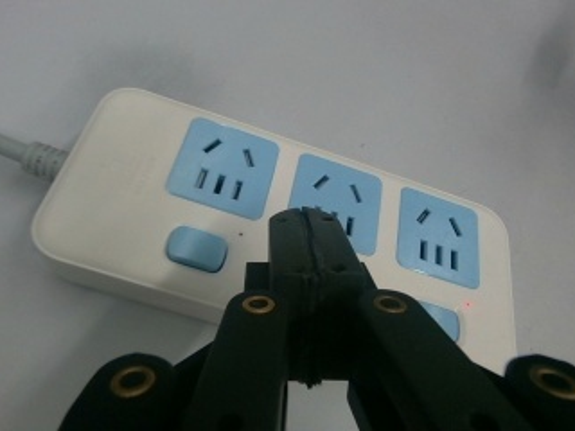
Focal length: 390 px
How far does the camera sit from the strip at pixel (x=117, y=180)? In millimetres, please. Return JSON.
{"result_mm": 127}
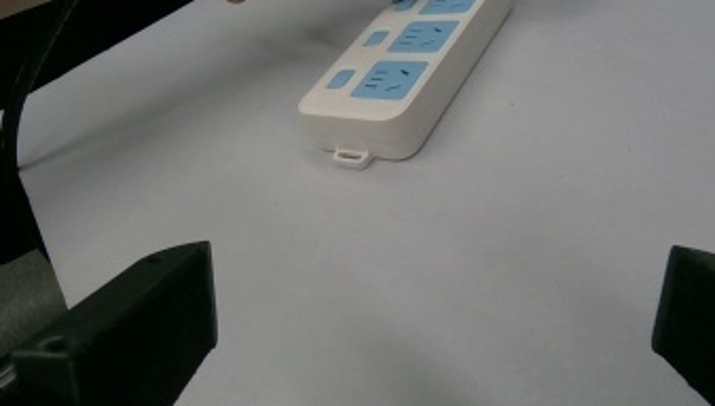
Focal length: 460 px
How far does the camera sit from the surface at (x=589, y=248)? In millimetres, please. Return JSON.
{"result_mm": 173}
